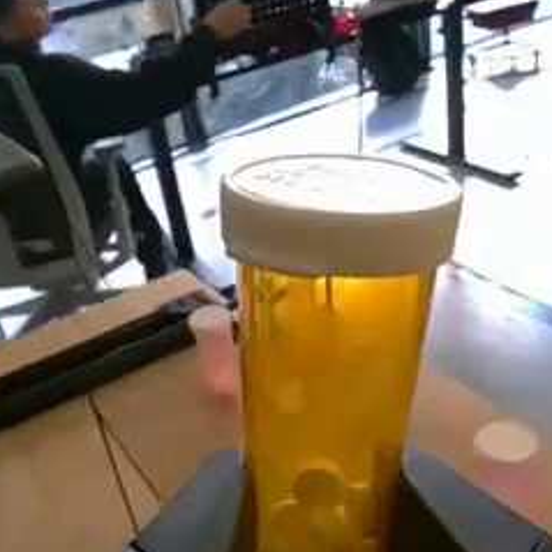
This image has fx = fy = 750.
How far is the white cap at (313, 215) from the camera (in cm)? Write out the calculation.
Real span ~ 2.5 cm
Opposite edges: (222, 215), (458, 215)
Span in the image = 458 - 222 = 236 px
Distance from the camera = focal length * real span / span in the image = 750 * 2.5 / 236 = 7.9 cm
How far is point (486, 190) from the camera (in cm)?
314.4
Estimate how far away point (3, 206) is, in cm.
107.3
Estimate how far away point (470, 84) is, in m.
4.23
